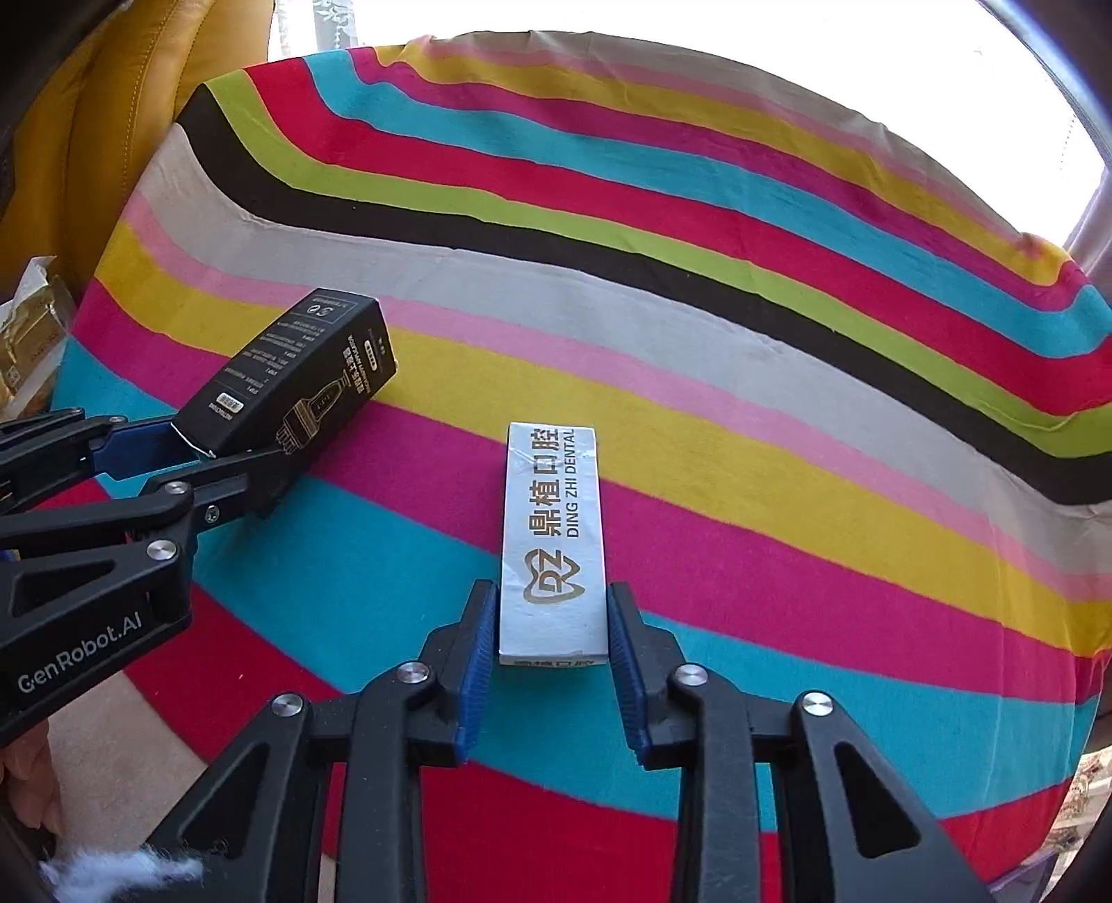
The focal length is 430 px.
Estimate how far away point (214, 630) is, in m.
0.117
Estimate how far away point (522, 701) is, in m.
0.117
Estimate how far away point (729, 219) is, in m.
0.273
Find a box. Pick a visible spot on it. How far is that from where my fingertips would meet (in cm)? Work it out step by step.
Where the fingertips would meet: at (551, 599), depth ~ 12.9 cm
Box: at (554, 575), depth ~ 10.9 cm
Ahead = object depth - fingertip depth = 10.9 - 12.9 = -2.0 cm
Right of the fingertips ~ 0.1 cm
Down from the fingertips ~ -1.2 cm
Distance = sqrt(ahead**2 + right**2 + down**2) = sqrt((-2.0)**2 + 0.1**2 + (-1.2)**2) = 2.3 cm
